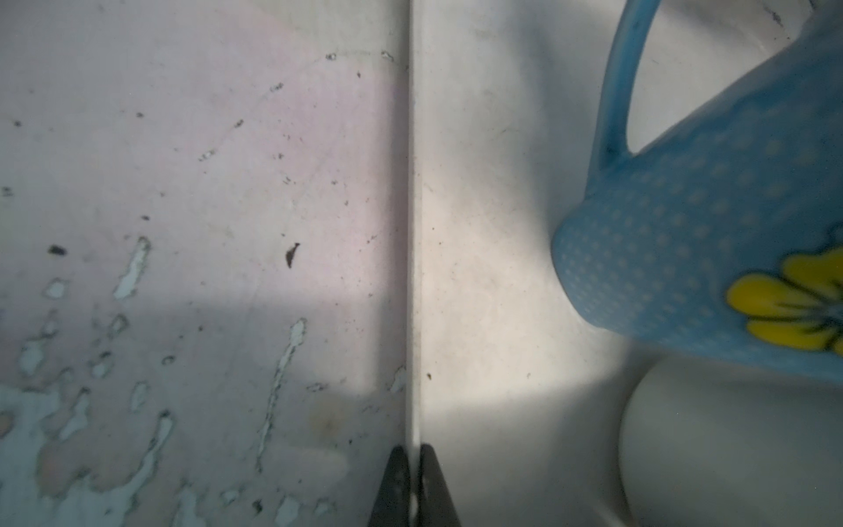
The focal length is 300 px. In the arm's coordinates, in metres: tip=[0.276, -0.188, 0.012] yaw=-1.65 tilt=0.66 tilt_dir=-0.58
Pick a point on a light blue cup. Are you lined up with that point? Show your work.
Light blue cup: pixel (698, 247)
Where the gripper would land if lowered vertically: (403, 452)
Gap right in the picture ≈ 0.053 m
Gap up in the picture ≈ 0.055 m
Picture right, in the arm's axes = (cos(yaw), sin(yaw)) = (cos(-1.65), sin(-1.65)) = (-0.079, -0.997)
Picture up, in the arm's axes = (-sin(yaw), cos(yaw)) = (0.997, -0.079)
Move = gap right × picture right + gap up × picture up = 0.053 × (-0.079, -0.997) + 0.055 × (0.997, -0.079) = (0.051, -0.057) m
New position = tip + move = (0.276, -0.188) + (0.051, -0.057) = (0.327, -0.245) m
Length of the move = √(0.051² + (-0.057)²) = 0.076 m
Lined up (within 0.02 m)? 0.076 ≥ 0.02, so no
